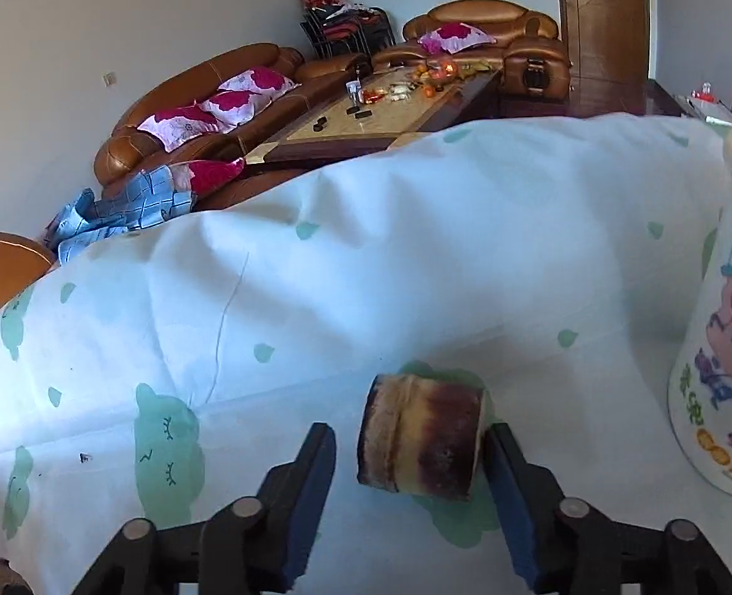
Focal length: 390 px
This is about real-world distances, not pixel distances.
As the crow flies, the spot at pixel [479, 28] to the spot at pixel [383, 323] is 347.3 centimeters.
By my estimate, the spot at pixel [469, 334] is 13.6 centimeters from the camera.
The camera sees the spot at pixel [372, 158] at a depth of 16.1 centimeters.
